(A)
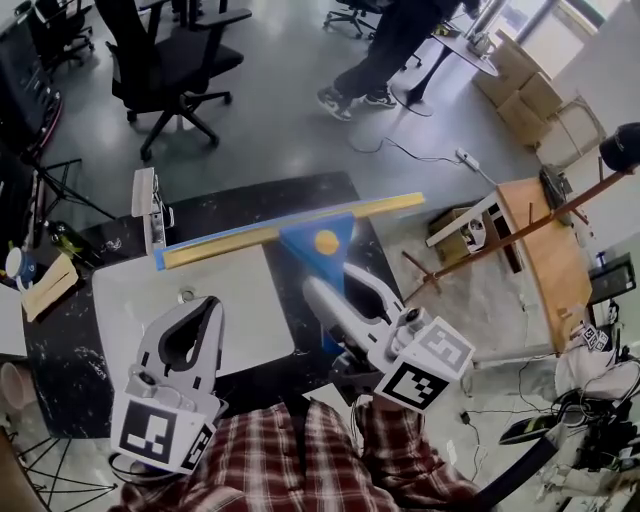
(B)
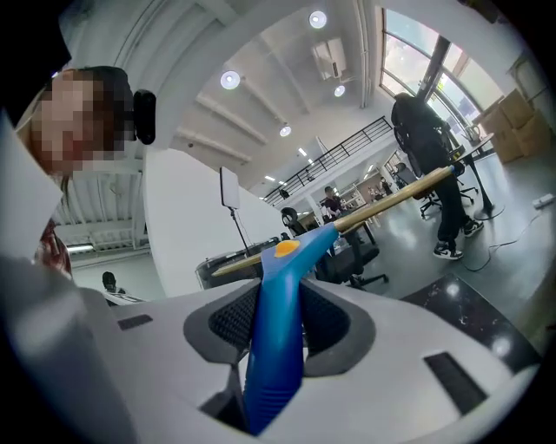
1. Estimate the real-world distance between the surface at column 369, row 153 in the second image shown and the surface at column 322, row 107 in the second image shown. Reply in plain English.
It comes to 3.23m.
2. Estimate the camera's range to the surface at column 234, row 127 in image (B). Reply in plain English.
Its depth is about 5.12m.
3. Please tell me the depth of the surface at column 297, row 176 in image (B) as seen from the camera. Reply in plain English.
It's roughly 6.65m from the lens.
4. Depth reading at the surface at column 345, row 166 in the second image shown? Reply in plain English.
About 5.30m.
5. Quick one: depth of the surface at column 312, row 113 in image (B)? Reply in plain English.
It's 5.49m away.
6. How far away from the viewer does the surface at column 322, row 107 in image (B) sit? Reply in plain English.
About 5.26m.
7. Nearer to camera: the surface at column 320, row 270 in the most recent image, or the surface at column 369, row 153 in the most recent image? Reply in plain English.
The surface at column 320, row 270 in the most recent image.
